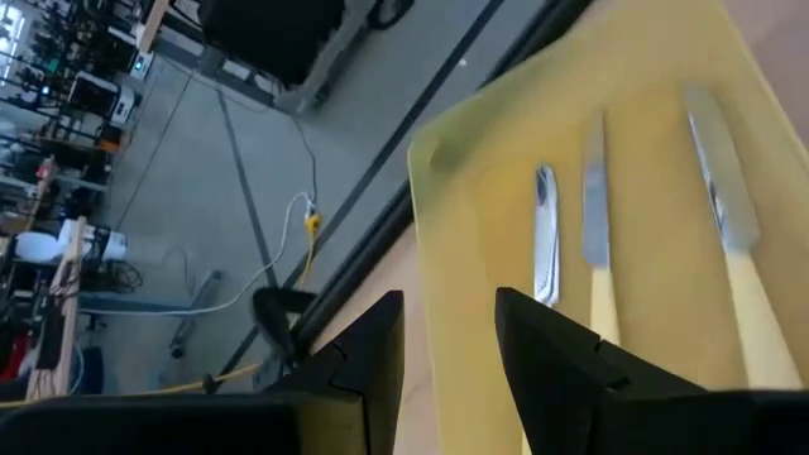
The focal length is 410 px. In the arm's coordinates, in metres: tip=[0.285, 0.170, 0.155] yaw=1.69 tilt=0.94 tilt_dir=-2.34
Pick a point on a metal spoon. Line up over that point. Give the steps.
Metal spoon: at (544, 240)
Going straight down, the gripper lands at: (621, 339)
Gap right in the picture ≈ -0.039 m
Gap up in the picture ≈ 0.066 m
Picture right, in the arm's axes = (cos(yaw), sin(yaw)) = (cos(1.69), sin(1.69)) = (-0.119, 0.993)
Picture up, in the arm's axes = (-sin(yaw), cos(yaw)) = (-0.993, -0.119)
Move = gap right * picture right + gap up * picture up = -0.039 * (-0.119, 0.993) + 0.066 * (-0.993, -0.119) = (-0.061, -0.047) m
Goal = tip + move = (0.285, 0.170) + (-0.061, -0.047) = (0.224, 0.123) m
Length of the move = sqrt((-0.061)^2 + (-0.047)^2) = 0.077 m
Lined up before moving (within 0.02 m)? 0.077 >= 0.02, so no
